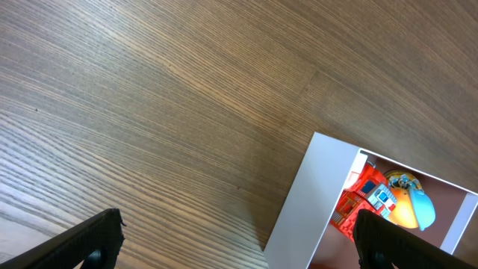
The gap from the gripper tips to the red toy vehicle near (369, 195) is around 25 cm.
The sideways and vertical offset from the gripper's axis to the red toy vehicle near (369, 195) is 15 cm to the right and 12 cm down.
